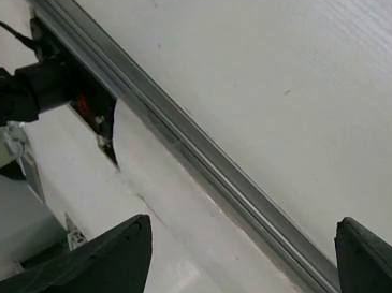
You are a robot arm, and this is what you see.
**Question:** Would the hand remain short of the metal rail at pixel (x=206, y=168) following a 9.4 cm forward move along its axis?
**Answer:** Yes

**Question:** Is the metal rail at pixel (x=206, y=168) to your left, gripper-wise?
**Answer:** Yes

